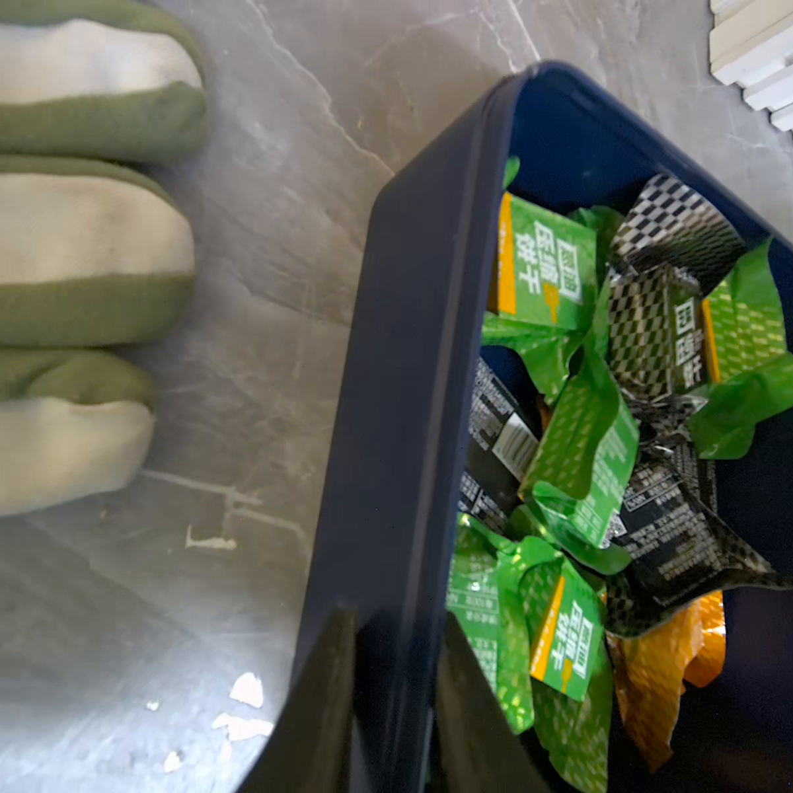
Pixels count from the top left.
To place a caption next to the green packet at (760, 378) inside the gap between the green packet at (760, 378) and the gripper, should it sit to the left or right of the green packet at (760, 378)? left
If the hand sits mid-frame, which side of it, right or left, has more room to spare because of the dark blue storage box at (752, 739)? left
